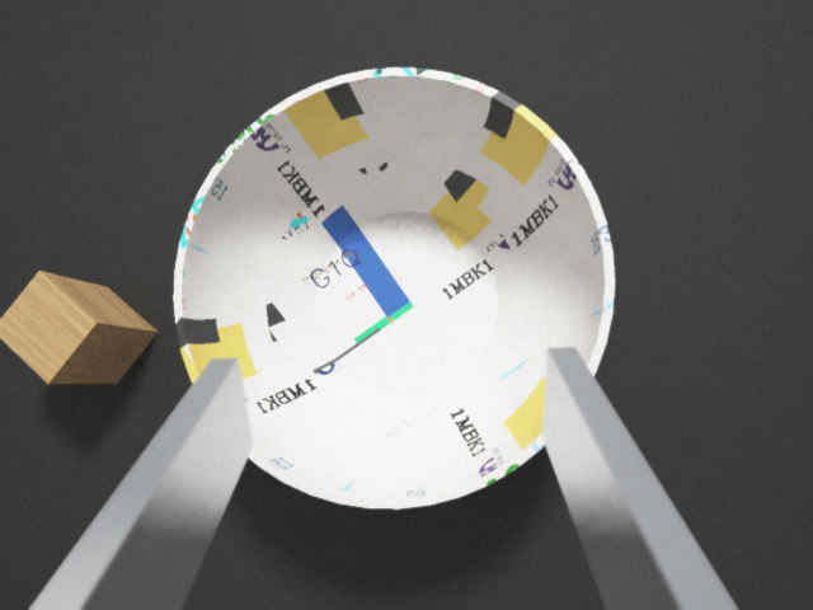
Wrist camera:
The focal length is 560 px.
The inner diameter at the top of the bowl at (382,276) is 154 millimeters.
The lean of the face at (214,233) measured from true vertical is 12°.
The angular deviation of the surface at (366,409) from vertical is 47°.
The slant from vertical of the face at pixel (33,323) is 90°.
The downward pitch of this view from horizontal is 79°.
